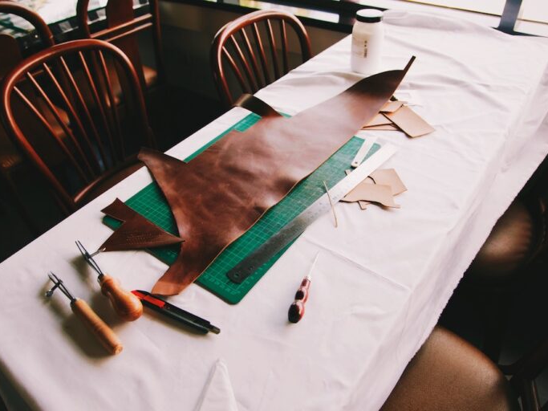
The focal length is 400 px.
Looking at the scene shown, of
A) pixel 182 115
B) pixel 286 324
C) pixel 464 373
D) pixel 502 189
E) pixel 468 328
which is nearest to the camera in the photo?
pixel 286 324

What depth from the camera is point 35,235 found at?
138 centimetres

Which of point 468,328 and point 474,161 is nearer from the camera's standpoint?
point 474,161

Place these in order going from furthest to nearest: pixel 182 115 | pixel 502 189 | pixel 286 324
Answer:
pixel 182 115 → pixel 502 189 → pixel 286 324

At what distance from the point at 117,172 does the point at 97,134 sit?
0.47 feet

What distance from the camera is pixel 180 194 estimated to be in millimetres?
810

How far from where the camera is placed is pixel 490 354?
108 cm

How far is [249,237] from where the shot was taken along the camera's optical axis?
73 cm

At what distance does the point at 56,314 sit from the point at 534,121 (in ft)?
4.05

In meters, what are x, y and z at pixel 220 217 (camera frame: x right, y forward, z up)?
(-0.10, 0.76, -0.02)

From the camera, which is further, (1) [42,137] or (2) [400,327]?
(1) [42,137]

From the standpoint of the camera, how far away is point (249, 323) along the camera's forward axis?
1.96 feet

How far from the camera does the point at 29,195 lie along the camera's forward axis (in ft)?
6.56

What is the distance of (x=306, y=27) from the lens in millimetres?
1872

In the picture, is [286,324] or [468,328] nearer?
[286,324]

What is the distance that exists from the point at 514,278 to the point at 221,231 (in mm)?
784

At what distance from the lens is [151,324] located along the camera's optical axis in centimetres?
60

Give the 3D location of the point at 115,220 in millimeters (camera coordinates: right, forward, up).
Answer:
(-311, 773, -29)

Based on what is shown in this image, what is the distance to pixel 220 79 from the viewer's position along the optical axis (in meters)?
1.25

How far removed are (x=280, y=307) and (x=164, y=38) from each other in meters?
2.45

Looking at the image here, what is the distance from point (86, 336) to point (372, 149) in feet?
2.24

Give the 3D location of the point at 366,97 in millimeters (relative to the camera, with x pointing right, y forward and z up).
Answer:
(246, 1067, 288)

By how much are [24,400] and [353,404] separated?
452mm
